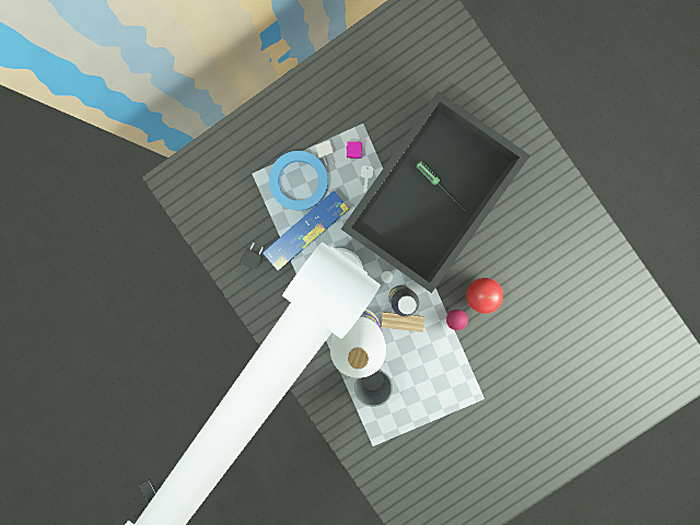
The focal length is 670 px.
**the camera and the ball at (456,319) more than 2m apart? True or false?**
false

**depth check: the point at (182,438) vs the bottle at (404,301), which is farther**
the point at (182,438)

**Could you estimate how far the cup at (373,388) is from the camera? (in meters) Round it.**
approximately 1.3m

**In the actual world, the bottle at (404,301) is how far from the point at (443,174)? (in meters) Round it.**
approximately 0.3m

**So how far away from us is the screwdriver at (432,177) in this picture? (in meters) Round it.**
approximately 1.3m

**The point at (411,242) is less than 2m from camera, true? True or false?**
true

